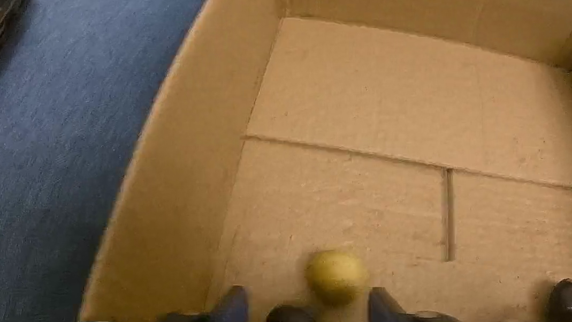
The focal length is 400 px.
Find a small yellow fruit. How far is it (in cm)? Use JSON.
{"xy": [337, 277], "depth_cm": 19.2}
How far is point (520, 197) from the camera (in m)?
0.239
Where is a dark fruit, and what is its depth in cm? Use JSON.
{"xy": [569, 304], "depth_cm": 18.2}
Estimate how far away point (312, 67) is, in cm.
28.1
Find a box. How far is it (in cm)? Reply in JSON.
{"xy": [459, 110], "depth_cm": 27.0}
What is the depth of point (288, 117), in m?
0.261
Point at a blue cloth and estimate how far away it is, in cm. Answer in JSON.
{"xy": [4, 190], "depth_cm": 11.8}
